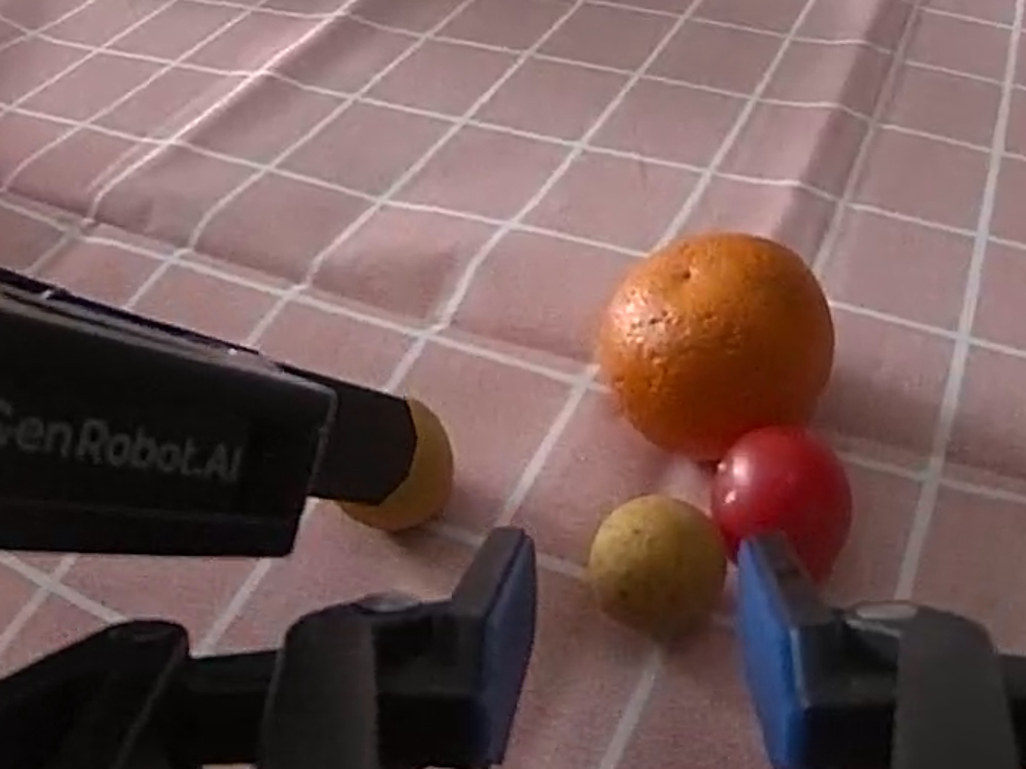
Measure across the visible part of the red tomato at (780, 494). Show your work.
True span ≈ 2.6 cm
Endpoints: (715, 469), (851, 521)
Span in the image = sqrt((851 - 715)^2 + (521 - 469)^2) = 146 px
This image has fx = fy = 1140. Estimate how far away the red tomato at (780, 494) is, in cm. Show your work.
Depth = focal length * true span / span in the image = 1140 * 2.6 / 146 = 20.3 cm
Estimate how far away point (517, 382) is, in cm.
24.5
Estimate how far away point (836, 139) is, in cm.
32.5
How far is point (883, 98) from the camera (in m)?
0.35
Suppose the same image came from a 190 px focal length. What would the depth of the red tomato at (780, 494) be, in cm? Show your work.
Depth = focal length * true span / span in the image = 190 * 2.6 / 146 = 3.4 cm
